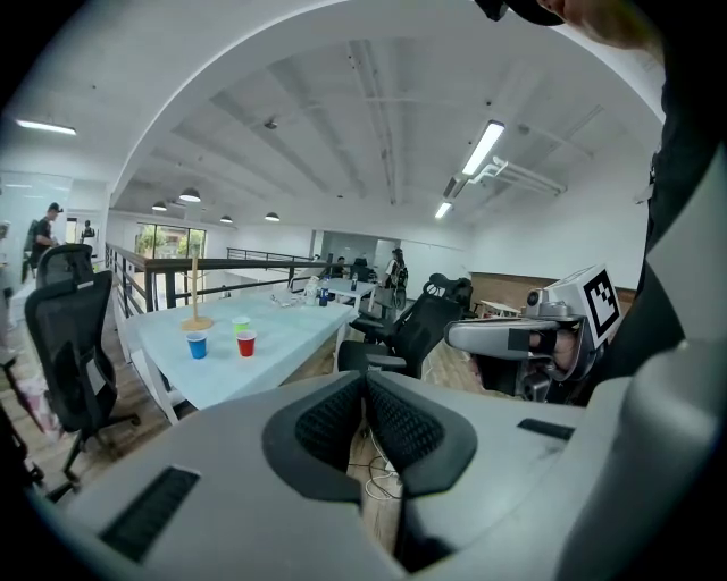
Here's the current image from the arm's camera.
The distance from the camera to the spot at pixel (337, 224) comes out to 6.2 m.
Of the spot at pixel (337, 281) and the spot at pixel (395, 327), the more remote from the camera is the spot at pixel (337, 281).
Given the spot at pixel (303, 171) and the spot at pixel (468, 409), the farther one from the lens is the spot at pixel (303, 171).
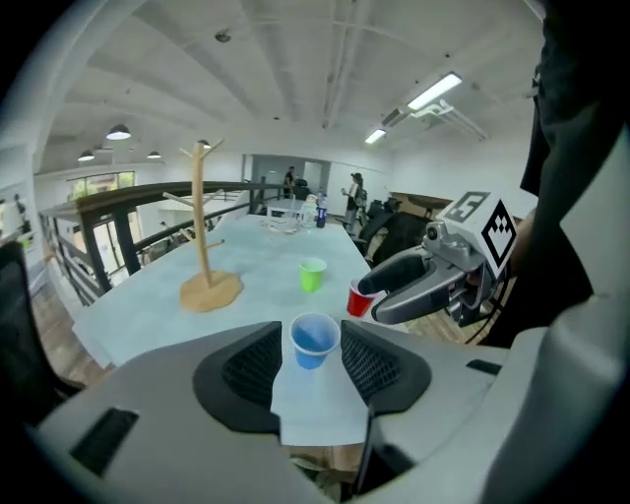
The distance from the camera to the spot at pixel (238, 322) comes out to 0.3 m.
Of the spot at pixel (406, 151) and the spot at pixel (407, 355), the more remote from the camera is the spot at pixel (406, 151).
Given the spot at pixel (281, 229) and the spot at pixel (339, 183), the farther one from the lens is the spot at pixel (339, 183).
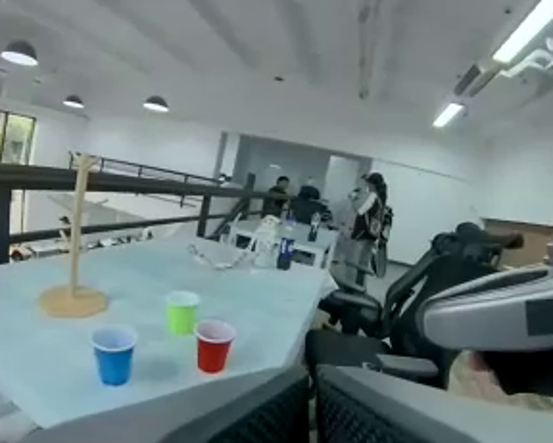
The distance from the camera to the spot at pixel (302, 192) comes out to 4.3 m.
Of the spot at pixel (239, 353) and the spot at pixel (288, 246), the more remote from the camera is the spot at pixel (288, 246).
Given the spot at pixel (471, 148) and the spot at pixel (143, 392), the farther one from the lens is the spot at pixel (471, 148).
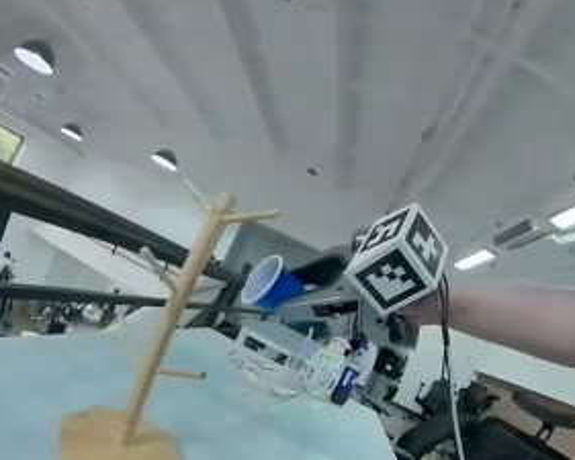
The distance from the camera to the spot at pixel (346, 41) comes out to 3.3 m.
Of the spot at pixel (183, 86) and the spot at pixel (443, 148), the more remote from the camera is the spot at pixel (183, 86).
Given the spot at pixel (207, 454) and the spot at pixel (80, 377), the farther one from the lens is the spot at pixel (80, 377).
